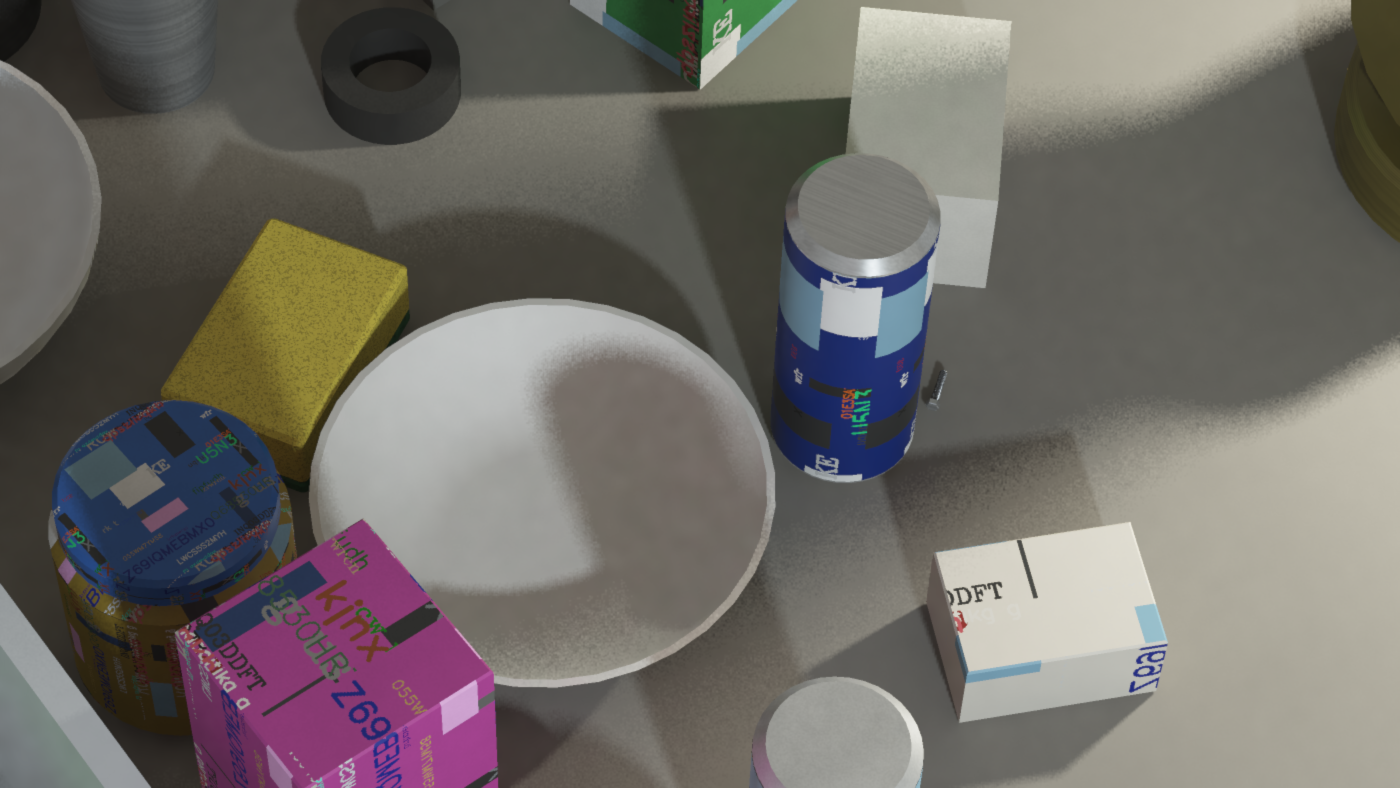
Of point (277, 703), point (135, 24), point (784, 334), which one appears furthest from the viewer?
point (135, 24)

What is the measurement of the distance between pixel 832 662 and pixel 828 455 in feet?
0.253

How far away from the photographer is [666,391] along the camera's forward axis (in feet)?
4.469

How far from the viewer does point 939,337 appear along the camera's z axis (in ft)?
4.607

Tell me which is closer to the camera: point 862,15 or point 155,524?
point 155,524

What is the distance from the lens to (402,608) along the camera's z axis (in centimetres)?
109.5

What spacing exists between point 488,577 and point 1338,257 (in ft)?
1.163

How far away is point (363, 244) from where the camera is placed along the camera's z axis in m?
1.422

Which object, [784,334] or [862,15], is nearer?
[784,334]

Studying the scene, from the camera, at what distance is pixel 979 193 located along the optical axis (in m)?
1.376

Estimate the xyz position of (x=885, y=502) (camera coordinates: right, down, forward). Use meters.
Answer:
(0.068, 0.040, 1.361)

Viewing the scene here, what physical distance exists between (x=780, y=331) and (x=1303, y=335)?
219mm

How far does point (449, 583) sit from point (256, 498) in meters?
0.116

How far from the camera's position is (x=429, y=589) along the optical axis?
1.329m

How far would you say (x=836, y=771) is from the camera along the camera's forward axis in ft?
3.753

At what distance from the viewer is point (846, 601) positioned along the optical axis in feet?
4.385

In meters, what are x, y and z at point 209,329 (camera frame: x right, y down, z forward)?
(-0.178, -0.023, 1.358)

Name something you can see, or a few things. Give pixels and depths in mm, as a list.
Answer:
- can [853, 315]: 1276 mm
- sponge [292, 339]: 1356 mm
